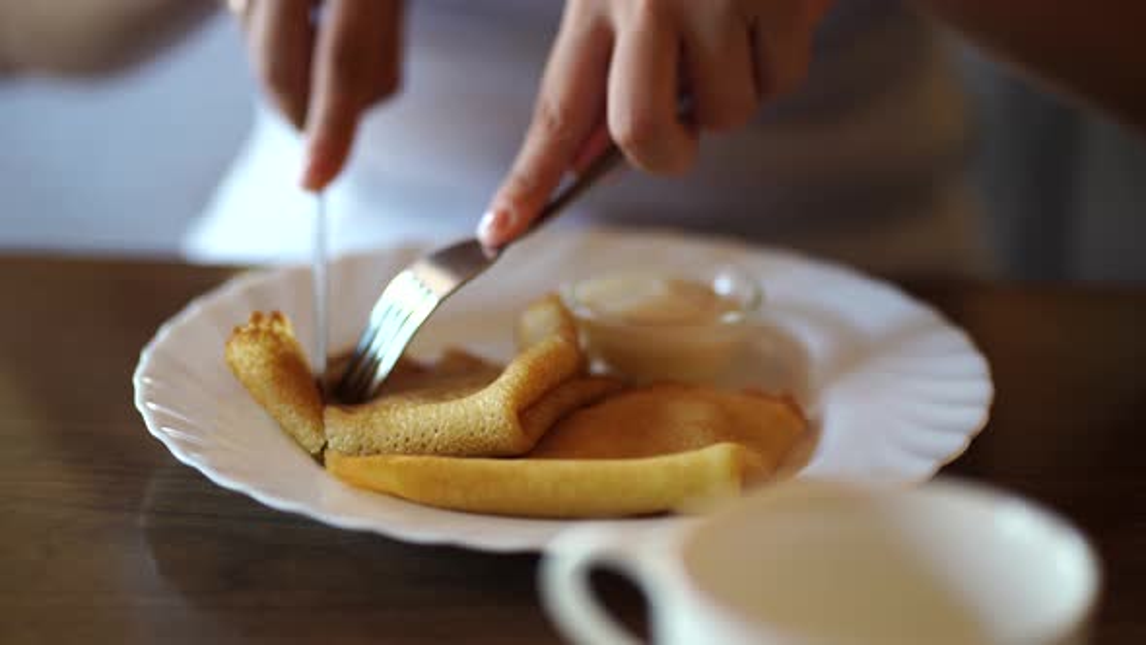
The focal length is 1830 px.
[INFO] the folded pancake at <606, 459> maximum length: 12 centimetres
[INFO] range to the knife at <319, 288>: 59 centimetres
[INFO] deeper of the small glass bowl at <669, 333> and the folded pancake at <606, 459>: the small glass bowl
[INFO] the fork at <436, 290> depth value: 52 centimetres
